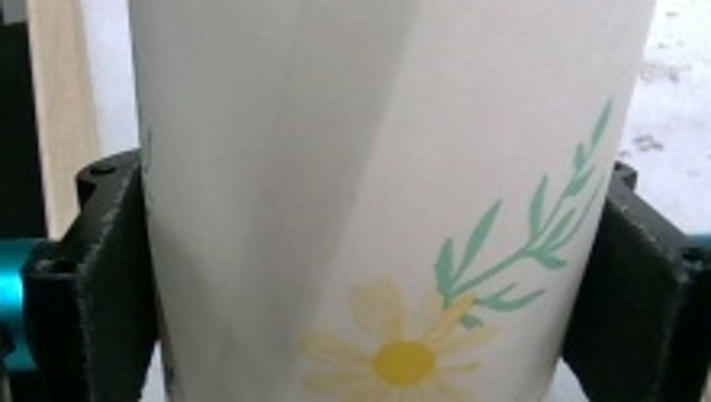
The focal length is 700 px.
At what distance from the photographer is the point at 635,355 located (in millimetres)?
81

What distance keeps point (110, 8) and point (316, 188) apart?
0.18m

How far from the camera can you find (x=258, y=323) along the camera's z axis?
70 mm

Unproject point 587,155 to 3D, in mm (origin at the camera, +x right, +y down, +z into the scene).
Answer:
(22, -4, 71)

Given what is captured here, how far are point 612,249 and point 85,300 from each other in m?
0.06

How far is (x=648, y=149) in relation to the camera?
22.4 cm

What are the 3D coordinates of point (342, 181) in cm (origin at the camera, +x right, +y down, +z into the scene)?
(-0.1, -0.2, 6.3)

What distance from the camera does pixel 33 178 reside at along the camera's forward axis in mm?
301

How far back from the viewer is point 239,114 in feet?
0.21

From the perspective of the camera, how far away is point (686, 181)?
0.22 m

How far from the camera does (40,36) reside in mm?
207

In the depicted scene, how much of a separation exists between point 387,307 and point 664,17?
0.742ft

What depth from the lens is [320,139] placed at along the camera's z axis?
0.06 meters

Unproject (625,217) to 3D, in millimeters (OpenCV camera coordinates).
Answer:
(31, 2, 84)

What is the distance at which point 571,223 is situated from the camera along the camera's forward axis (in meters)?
0.07

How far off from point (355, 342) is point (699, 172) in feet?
0.61

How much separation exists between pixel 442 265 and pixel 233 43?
0.03m
